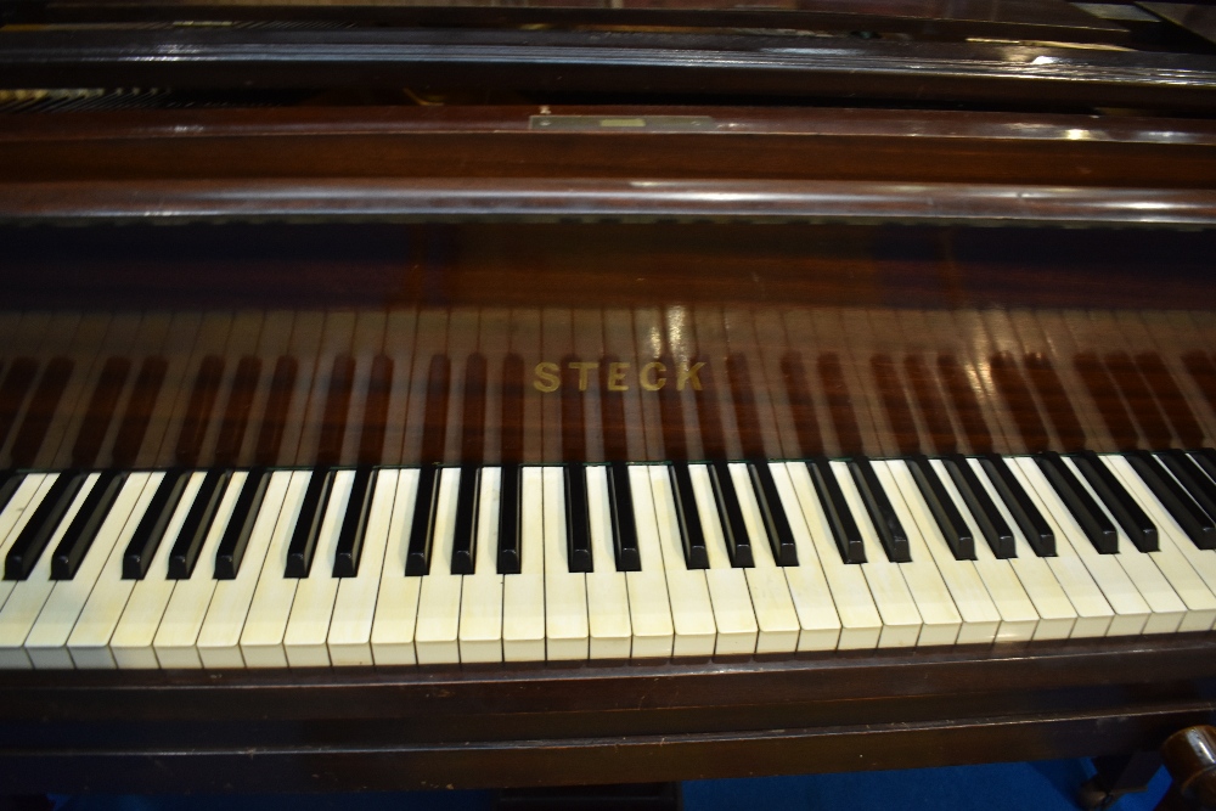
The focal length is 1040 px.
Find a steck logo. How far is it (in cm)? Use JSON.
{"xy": [621, 375], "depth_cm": 66.0}
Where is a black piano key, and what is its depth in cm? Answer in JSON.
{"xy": [241, 524], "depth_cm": 67.0}
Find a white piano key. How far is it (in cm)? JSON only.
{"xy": [243, 583], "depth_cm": 65.2}
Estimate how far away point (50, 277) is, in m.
0.611
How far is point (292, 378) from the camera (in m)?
0.652
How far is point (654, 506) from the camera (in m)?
0.705
